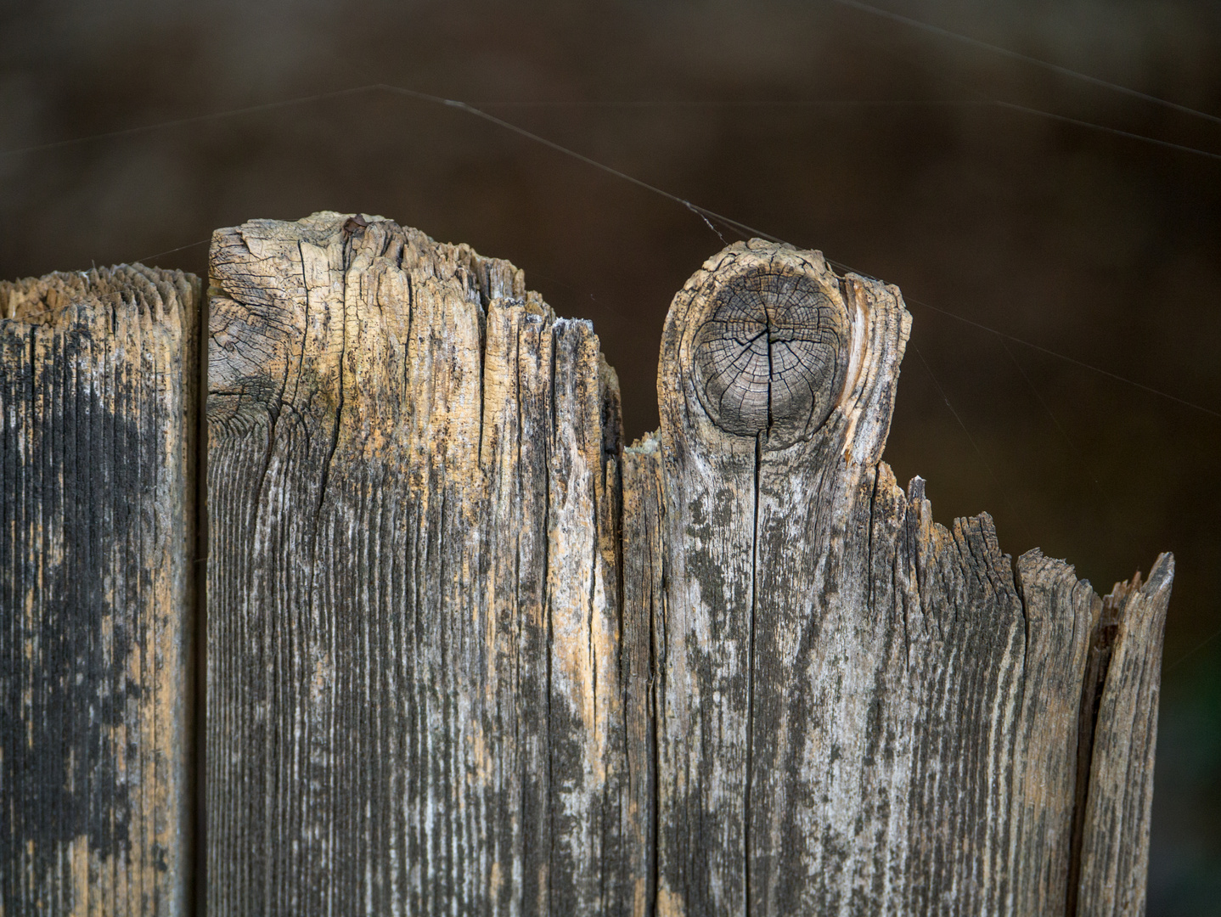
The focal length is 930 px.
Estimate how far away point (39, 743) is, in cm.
15.3
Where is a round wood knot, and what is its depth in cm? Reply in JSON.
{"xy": [771, 354], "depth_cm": 14.6}
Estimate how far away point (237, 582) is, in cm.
15.2
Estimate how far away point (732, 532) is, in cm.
14.9
